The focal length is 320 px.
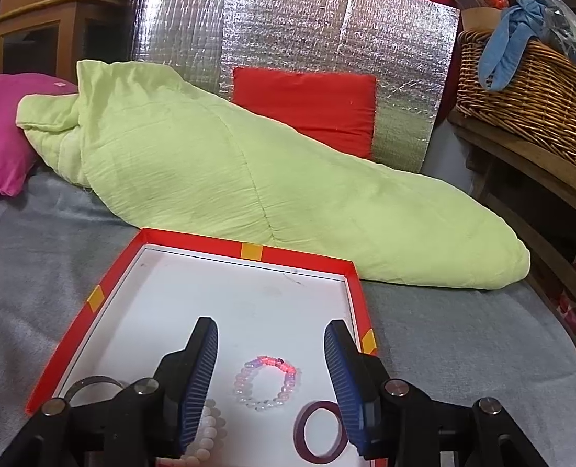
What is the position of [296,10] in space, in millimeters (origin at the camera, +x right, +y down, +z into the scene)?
(36, -650, 775)

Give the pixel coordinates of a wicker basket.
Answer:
(535,94)

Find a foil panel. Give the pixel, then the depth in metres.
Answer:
[289,21], 0.793 metres

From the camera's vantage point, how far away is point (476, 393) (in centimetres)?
27.2

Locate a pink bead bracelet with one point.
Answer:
(267, 384)

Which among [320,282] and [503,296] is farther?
[503,296]

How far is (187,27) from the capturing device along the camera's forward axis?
80.4cm

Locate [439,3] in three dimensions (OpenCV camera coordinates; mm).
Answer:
(451, -667, 681)

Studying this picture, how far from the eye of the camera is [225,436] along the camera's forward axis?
202mm

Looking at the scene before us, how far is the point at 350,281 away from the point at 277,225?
116mm

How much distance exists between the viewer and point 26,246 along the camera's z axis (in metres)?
0.34

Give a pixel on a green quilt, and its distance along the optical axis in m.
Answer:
(237, 183), 0.401 m

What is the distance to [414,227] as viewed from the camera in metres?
0.41

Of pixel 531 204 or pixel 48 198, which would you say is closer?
pixel 48 198

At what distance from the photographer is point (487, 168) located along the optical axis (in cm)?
91.5

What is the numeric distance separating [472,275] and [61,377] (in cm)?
50.4

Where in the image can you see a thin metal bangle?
(91, 381)

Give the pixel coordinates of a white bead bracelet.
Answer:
(208, 433)

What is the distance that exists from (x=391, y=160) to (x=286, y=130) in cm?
57.0

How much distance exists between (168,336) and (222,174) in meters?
0.21

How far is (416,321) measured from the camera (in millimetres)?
362

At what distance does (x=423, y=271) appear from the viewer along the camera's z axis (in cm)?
40.6

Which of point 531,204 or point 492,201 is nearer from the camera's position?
point 531,204
